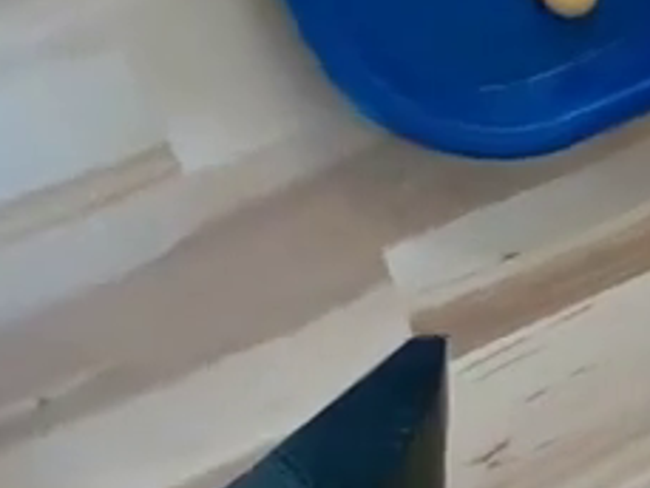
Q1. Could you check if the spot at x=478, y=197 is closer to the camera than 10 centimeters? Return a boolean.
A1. False

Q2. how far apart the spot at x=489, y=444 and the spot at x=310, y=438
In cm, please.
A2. 25.1

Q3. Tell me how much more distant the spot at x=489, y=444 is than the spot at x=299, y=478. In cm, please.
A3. 24.6

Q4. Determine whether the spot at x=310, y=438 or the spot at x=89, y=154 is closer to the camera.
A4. spot at x=310, y=438

